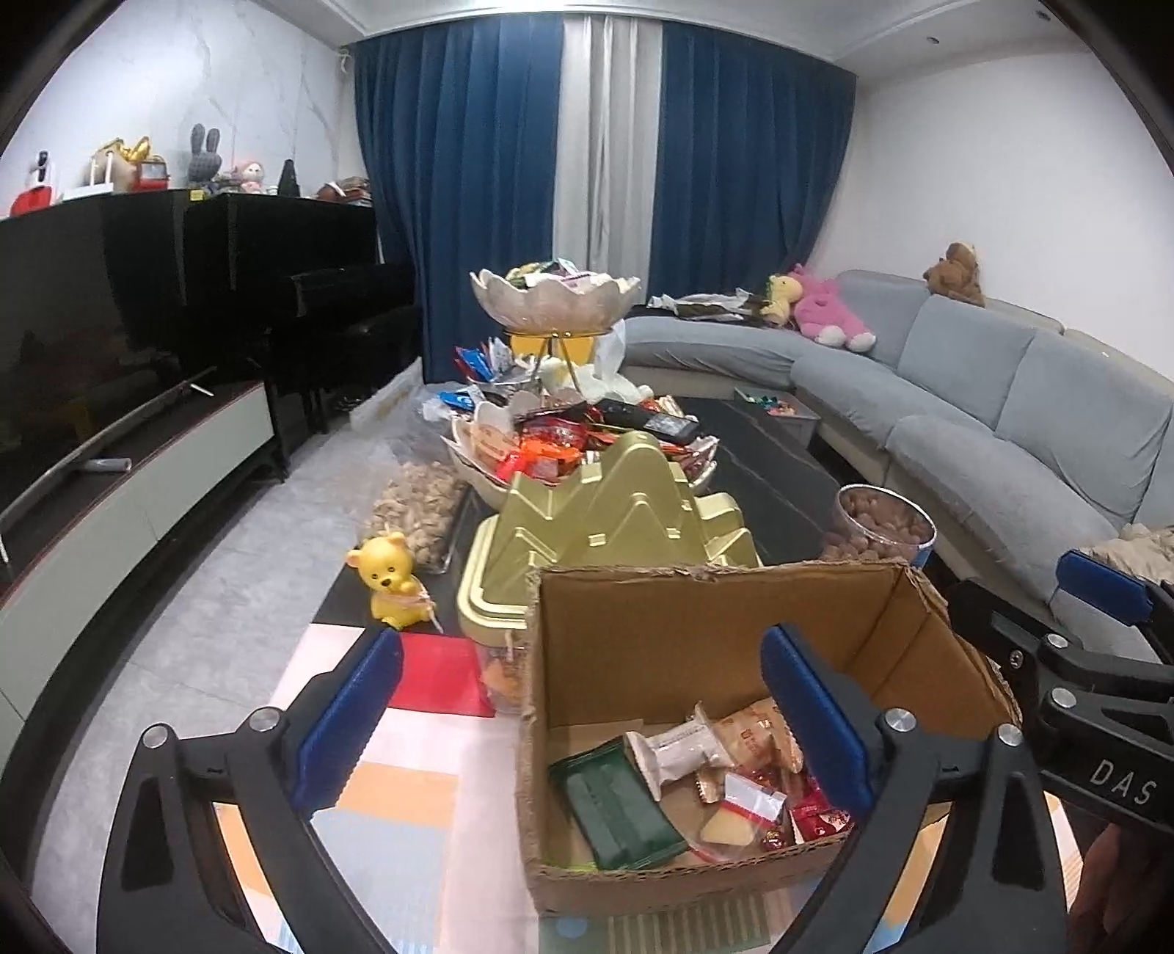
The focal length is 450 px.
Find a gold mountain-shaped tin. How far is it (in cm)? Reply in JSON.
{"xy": [624, 505], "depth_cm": 25.9}
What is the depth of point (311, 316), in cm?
137.1
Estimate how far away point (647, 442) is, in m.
0.26
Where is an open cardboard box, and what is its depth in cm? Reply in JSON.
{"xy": [720, 630], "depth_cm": 24.1}
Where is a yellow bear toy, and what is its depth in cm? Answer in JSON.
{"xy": [388, 579], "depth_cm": 34.9}
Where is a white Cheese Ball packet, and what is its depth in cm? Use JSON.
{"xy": [676, 748], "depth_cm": 24.2}
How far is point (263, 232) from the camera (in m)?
1.17
